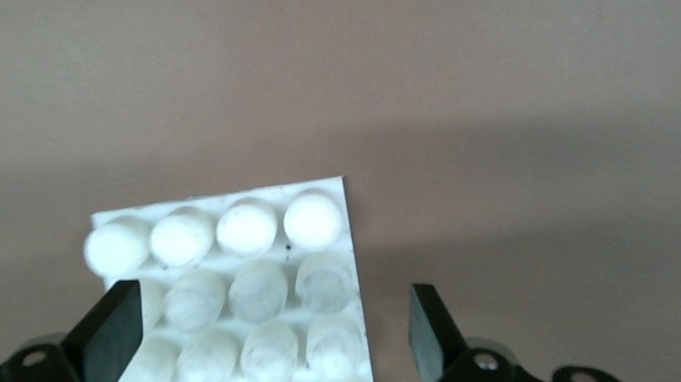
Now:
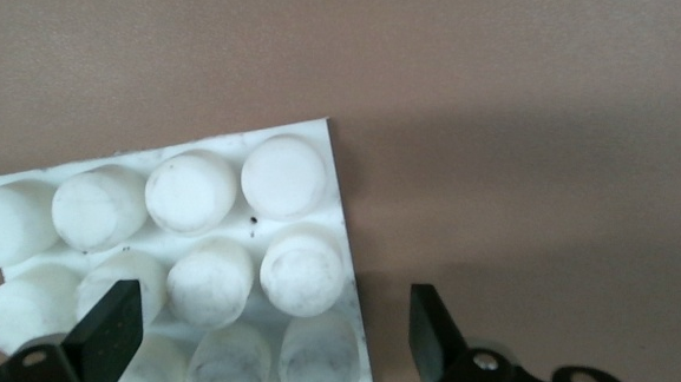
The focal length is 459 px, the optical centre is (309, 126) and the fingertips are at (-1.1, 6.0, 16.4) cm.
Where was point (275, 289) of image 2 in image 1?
[306, 298]
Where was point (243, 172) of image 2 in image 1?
[285, 217]
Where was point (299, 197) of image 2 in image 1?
[322, 234]
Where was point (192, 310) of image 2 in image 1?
[248, 311]
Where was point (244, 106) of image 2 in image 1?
[283, 166]
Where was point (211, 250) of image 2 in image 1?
[261, 270]
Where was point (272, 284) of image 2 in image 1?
[303, 295]
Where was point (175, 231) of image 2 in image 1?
[237, 257]
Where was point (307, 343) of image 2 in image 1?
[326, 335]
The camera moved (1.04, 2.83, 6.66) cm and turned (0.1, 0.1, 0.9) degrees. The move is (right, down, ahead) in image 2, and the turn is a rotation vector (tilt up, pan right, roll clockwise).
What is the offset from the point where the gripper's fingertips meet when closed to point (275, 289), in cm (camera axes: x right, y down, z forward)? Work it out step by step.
Same point in image 1: (306, 298)
Lens distortion: small
Without the rotation = (306, 298) rotated by (-0.1, -0.1, -0.9) degrees = (308, 299)
Disparity in x = 308 - 275 = 33 px
Pixels from centre = 308 - 309 = -1 px
Depth = (focal length * move right - pixels from centre * move ahead) / disparity = (459 * 1.04 - (-1) * 6.66) / 33 = (477.36 - (-6.66)) / 33 = 484.02 / 33 = 14.7 cm
Right of the camera = (x - centre x) * depth / focal length = (275 - 309) * 14.7 / 459 = -1.1 cm
Down from the camera = (y - centre y) * depth / focal length = (289 - 126) * 14.7 / 459 = 5.2 cm
From the fingertips = (right, down, depth) - fingertips = (-1.1, 5.2, 14.7) - (-1.1, 6.0, 16.4) = (0.0, -0.8, -1.7) cm
Between the fingers? yes
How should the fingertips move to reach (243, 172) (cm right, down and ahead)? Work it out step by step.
Same point in image 1: (285, 217)
Lens distortion: small
Without the rotation = (285, 217) rotated by (-0.1, -0.1, -0.9) degrees = (286, 218)
Disparity in y = 218 - 172 = 46 px
Pixels from centre = 218 - 126 = 92 px
Depth = (focal length * move down - pixels from centre * move ahead) / disparity = (459 * 2.83 - 92 * 6.66) / 46 = (1298.97 - 612.72) / 46 = 686.25 / 46 = 14.9 cm
Right of the camera = (x - centre x) * depth / focal length = (243 - 309) * 14.9 / 459 = -2.1 cm
Down from the camera = (y - centre y) * depth / focal length = (172 - 126) * 14.9 / 459 = 1.5 cm
From the fingertips = (right, down, depth) - fingertips = (-2.1, 1.5, 14.9) - (-1.1, 6.0, 16.4) = (-1.0, -4.5, -1.5) cm
Between the fingers? no
